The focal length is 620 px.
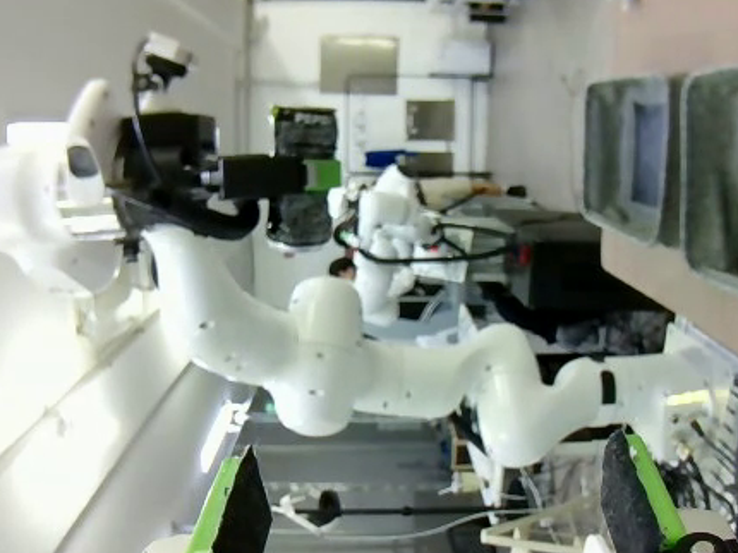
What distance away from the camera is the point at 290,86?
6354mm

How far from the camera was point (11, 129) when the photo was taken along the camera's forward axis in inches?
86.60

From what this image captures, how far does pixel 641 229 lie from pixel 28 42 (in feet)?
8.150

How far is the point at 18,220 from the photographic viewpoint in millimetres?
451

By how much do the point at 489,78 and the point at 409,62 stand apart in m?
0.852

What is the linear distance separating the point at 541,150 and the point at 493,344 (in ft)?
12.759

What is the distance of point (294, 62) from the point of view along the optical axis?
20.775ft

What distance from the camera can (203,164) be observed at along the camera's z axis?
463 mm

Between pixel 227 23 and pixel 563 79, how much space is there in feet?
10.715

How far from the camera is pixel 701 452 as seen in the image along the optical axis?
0.901 m

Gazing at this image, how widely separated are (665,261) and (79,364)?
8.751 ft

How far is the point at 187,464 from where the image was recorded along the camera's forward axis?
421.0 centimetres

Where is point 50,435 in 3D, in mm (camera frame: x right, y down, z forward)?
(-1381, 673, 2435)

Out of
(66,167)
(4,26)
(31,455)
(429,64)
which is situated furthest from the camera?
(429,64)

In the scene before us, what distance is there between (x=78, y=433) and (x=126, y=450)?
0.582 m

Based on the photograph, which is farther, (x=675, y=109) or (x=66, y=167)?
(x=675, y=109)

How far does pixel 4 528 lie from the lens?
6.549 ft

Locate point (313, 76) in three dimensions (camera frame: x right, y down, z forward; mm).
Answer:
(-589, -2076, 6338)

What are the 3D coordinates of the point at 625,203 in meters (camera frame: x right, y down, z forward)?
(0.416, -0.121, 0.966)

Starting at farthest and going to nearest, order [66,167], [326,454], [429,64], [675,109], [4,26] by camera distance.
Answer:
[429,64], [326,454], [4,26], [675,109], [66,167]

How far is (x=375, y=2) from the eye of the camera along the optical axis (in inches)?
246.39

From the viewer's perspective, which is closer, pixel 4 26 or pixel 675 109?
pixel 675 109

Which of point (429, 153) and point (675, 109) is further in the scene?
point (429, 153)
